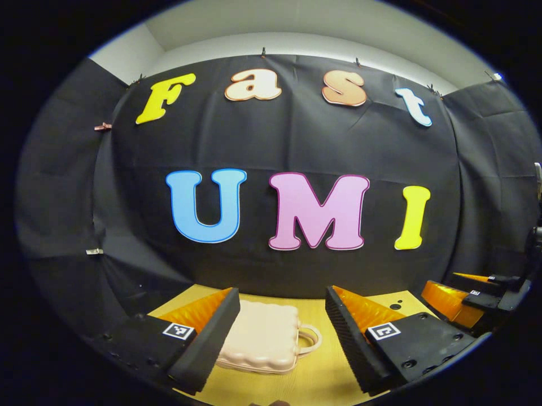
Is pixel (368, 267) less than 130 cm from the camera?
Answer: Yes.
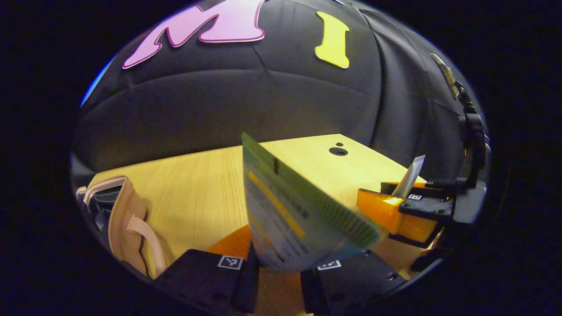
Is pixel (165, 150) less than 60 cm from the camera?
Answer: Yes.
